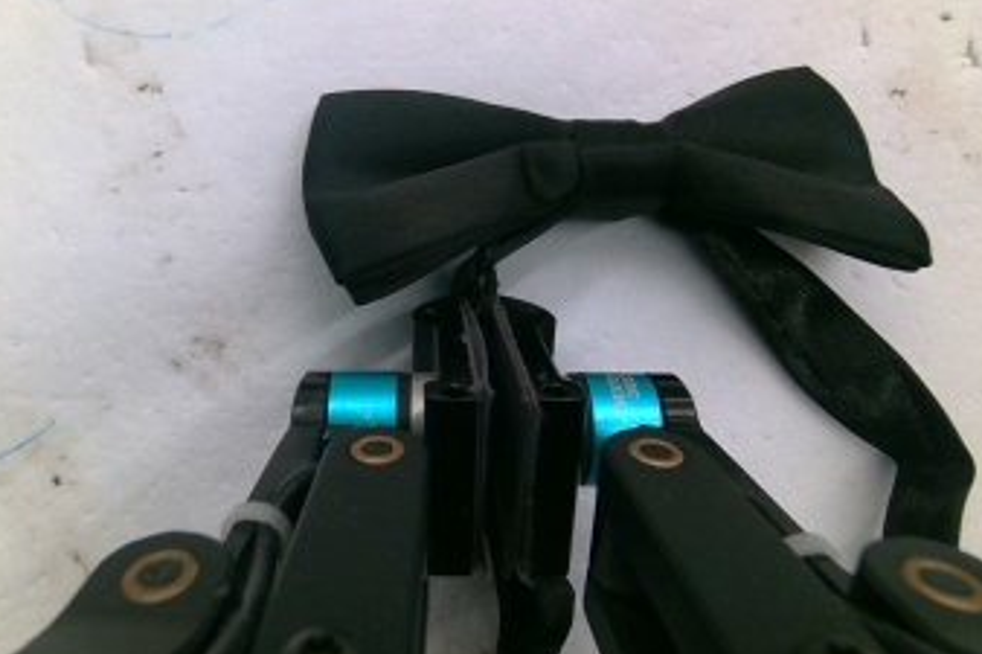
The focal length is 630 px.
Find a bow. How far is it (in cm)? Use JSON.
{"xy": [443, 175], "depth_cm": 10.2}
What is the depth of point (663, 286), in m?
0.12
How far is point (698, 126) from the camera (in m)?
0.11
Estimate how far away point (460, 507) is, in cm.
7.9
